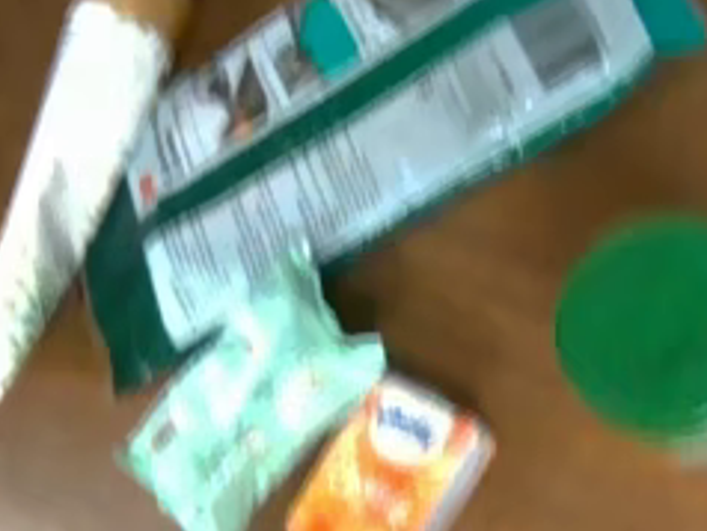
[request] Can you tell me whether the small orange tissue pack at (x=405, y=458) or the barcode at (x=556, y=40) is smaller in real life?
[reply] the barcode
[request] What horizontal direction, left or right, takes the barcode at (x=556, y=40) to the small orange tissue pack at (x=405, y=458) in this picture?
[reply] left
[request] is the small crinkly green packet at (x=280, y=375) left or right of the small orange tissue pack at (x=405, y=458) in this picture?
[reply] left
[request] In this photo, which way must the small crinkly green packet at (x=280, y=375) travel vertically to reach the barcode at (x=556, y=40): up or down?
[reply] up
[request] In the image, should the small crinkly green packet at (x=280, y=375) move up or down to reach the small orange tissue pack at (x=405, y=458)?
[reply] down
